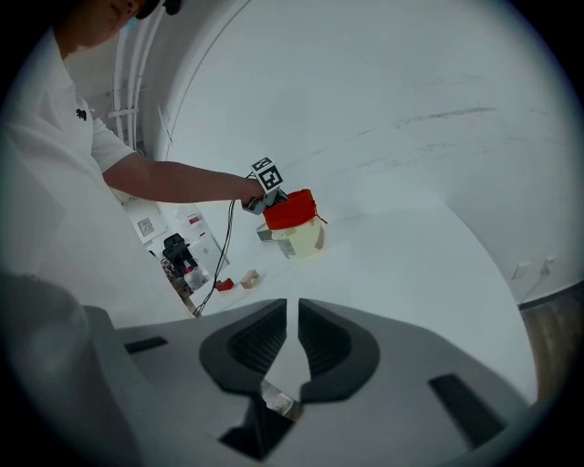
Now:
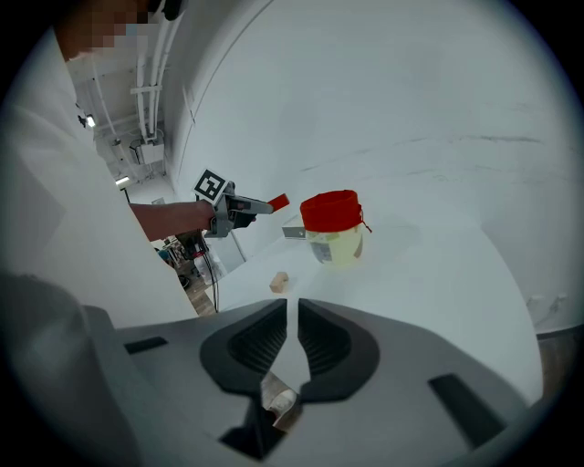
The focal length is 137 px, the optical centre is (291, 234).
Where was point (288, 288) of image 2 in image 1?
[257, 284]
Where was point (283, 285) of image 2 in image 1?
[252, 281]
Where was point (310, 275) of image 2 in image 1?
[277, 270]
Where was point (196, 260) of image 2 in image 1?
[186, 276]
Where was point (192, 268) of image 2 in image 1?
[183, 285]
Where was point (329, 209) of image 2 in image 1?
[283, 207]
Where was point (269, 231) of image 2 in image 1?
[248, 237]
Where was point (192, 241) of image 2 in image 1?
[180, 258]
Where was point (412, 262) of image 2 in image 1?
[370, 245]
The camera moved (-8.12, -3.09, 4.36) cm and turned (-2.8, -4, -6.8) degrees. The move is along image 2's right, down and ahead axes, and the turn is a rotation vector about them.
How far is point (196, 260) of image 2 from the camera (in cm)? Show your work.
Match in image 1: (186, 276)
Lens distortion: too large to triangulate
Estimated depth ≈ 183.4 cm
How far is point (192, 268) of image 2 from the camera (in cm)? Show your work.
Match in image 1: (183, 285)
Lens distortion: too large to triangulate
Estimated depth ≈ 260.4 cm
